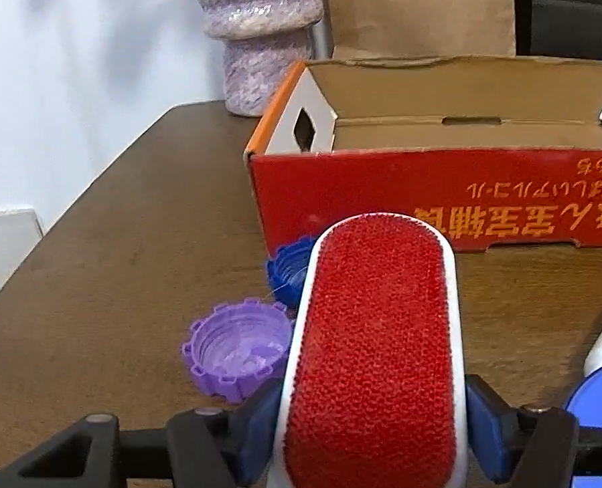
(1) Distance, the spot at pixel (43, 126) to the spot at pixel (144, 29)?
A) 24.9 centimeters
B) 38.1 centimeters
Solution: A
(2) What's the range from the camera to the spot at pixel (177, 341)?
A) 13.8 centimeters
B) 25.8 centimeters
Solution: B
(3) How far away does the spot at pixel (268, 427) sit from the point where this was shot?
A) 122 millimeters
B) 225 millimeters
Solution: A
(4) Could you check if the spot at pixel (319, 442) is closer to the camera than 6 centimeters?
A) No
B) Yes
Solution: A
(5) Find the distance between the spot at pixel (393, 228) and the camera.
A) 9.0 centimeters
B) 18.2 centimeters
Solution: B
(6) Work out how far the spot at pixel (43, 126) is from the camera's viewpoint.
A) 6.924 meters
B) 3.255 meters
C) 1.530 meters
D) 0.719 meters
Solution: D
